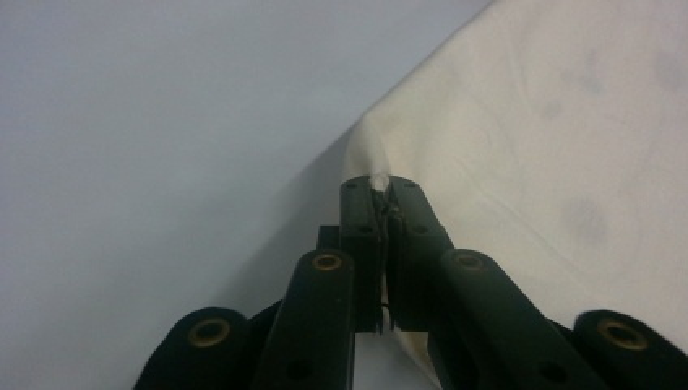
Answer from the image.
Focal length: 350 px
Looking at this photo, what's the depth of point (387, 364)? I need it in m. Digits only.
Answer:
0.111
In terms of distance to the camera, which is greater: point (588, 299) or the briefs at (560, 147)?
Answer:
briefs at (560, 147)
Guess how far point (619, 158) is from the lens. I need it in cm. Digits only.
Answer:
16.5
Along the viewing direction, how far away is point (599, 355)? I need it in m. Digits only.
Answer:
0.056
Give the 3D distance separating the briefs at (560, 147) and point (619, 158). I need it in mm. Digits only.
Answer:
28
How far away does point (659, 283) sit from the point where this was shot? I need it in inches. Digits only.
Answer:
5.5
